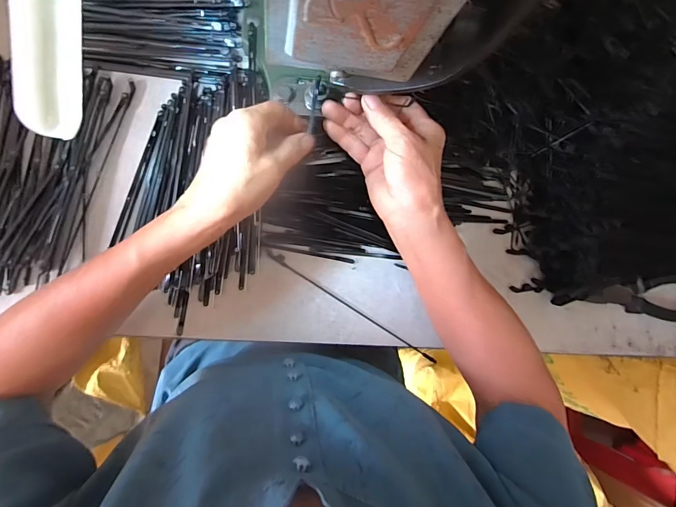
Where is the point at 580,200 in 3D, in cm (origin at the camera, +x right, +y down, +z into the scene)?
(23.4, -5.2, 36.8)

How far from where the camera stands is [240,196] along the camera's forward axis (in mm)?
238

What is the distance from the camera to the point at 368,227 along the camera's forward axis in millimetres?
369

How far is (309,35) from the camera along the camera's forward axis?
0.595ft

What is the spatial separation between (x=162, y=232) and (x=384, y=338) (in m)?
0.233

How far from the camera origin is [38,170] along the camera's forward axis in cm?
30.4

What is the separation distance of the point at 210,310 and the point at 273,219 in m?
0.104

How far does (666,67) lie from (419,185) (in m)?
0.263

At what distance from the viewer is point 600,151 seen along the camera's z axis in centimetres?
36.2

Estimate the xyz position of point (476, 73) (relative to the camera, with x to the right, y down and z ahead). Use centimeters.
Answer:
(12.5, -16.4, 33.5)

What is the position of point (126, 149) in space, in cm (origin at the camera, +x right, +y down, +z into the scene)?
(-19.7, -9.7, 32.6)

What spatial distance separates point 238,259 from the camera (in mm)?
343

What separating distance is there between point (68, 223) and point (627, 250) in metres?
0.532

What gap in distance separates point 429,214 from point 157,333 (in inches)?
10.11

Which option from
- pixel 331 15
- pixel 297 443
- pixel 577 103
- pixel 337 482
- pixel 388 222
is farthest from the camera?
pixel 577 103

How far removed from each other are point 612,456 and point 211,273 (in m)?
1.021

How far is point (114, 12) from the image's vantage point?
31.5 centimetres

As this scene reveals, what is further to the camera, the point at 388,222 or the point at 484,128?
the point at 484,128

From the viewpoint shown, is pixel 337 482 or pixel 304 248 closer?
pixel 337 482

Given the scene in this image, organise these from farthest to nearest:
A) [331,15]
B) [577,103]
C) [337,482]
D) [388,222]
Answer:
[577,103]
[388,222]
[337,482]
[331,15]

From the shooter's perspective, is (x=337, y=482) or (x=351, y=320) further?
(x=351, y=320)

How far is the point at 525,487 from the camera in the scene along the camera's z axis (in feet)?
0.829

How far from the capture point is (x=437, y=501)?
226 mm
